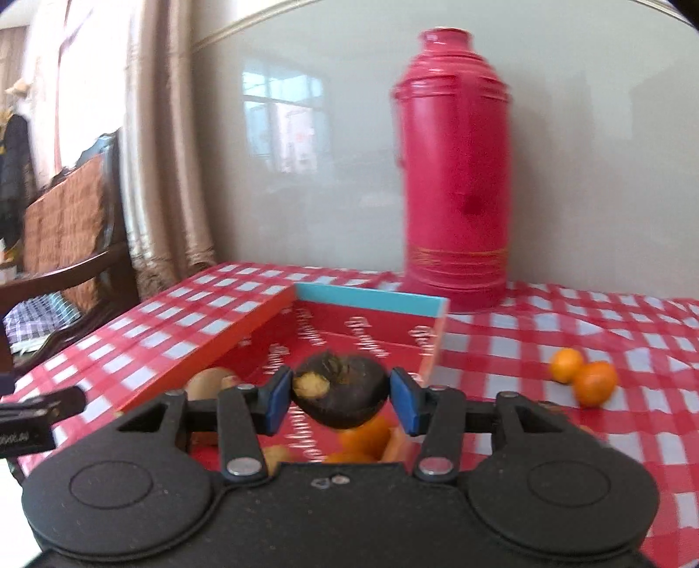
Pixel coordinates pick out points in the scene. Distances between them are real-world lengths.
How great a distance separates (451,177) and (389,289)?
18.9 cm

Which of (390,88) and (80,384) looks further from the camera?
(390,88)

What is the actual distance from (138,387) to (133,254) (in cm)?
49.0

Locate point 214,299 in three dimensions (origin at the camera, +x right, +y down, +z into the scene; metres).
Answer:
(-0.197, 0.004, 0.482)

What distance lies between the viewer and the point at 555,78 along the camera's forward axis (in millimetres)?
327

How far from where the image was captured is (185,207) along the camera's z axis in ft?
2.078

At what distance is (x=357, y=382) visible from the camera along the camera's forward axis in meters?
0.119

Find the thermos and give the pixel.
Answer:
(454, 174)

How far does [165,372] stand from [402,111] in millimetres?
376

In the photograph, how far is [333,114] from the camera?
19.95 inches

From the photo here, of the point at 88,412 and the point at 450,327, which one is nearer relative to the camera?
the point at 88,412

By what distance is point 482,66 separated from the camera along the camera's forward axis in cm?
28.1

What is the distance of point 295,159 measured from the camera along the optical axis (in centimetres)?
57.0

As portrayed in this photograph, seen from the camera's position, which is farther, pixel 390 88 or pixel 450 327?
pixel 390 88

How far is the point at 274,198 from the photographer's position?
0.622 metres

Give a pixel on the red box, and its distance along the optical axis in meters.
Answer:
[371, 301], 0.326 meters

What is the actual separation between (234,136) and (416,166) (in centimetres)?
44.3

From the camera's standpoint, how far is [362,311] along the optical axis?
334 mm

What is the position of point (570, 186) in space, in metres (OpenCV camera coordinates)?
(0.350, -0.168, 0.384)
